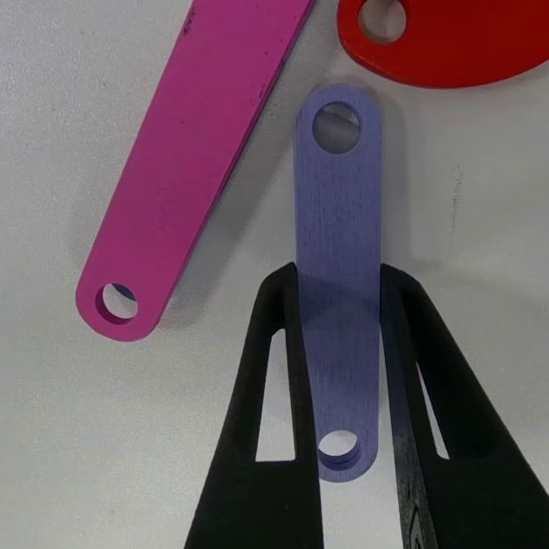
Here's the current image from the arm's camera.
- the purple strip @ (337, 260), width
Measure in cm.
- 1.7 centimeters
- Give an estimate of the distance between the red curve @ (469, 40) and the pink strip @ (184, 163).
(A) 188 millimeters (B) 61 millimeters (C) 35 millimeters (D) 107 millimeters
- (B)
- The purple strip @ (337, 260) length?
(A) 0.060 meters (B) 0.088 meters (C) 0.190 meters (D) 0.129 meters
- (B)
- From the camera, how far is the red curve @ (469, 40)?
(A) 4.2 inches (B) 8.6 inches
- (A)
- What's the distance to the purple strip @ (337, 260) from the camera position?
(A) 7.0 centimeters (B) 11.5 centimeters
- (B)
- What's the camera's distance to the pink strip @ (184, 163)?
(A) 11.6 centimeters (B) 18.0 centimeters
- (A)
